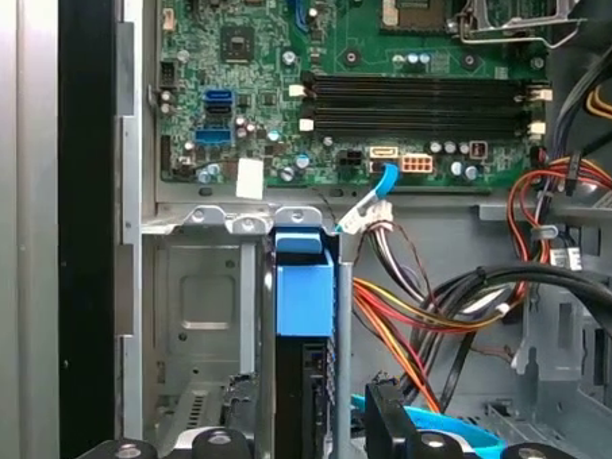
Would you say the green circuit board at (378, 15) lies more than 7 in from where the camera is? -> Yes
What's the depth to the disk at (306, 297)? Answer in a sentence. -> The disk at (306, 297) is at a depth of 7.8 in.
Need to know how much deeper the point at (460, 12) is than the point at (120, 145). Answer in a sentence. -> The distance from the camera to the point at (460, 12) exceeds that to the point at (120, 145) by 6.1 in.
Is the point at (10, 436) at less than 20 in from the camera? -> Yes
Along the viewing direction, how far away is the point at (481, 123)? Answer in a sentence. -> The range from the camera to the point at (481, 123) is 13.3 in.
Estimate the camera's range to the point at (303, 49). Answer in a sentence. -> The z-distance from the camera to the point at (303, 49) is 13.0 in.
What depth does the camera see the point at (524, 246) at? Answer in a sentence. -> The point at (524, 246) appears at a camera distance of 13.2 in.
